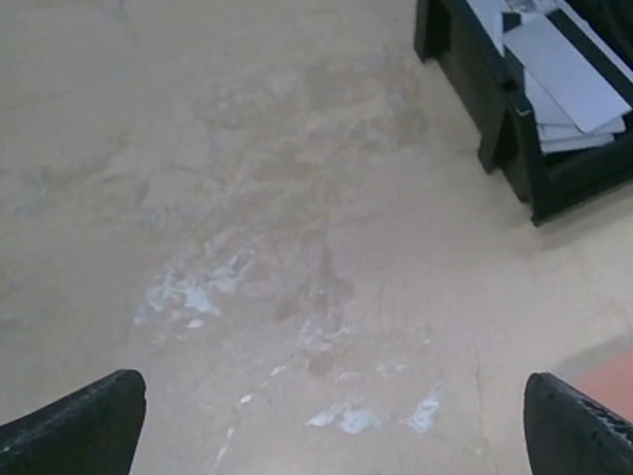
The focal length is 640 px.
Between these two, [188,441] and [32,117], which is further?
[32,117]

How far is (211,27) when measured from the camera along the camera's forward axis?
17.86 inches

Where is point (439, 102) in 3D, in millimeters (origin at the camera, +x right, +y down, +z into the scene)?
(79, -86, 409)

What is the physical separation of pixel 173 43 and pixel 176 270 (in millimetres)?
166

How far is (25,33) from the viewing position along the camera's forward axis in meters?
0.469

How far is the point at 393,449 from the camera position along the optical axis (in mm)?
327

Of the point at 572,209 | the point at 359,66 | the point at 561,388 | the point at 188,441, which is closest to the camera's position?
the point at 561,388

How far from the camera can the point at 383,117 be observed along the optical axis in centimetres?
41.0

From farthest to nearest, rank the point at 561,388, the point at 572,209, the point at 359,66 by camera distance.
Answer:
the point at 359,66, the point at 572,209, the point at 561,388

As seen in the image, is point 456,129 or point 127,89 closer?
point 456,129

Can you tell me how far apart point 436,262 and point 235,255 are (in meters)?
0.117

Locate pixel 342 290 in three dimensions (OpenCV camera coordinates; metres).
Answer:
(0.015, 0.030, 0.365)

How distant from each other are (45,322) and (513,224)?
0.912ft

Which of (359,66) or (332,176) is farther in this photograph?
(359,66)

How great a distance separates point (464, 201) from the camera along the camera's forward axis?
1.246 ft

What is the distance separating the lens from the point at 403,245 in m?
0.372

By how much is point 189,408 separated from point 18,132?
0.221 meters

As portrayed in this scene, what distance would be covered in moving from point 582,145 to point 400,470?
0.696ft

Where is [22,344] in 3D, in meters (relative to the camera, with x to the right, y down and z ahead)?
(-0.167, 0.061, 0.374)

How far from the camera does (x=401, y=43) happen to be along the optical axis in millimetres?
431

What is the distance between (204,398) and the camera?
34.9 cm

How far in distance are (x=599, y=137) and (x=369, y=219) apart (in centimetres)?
14.3

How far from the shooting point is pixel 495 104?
1.086ft
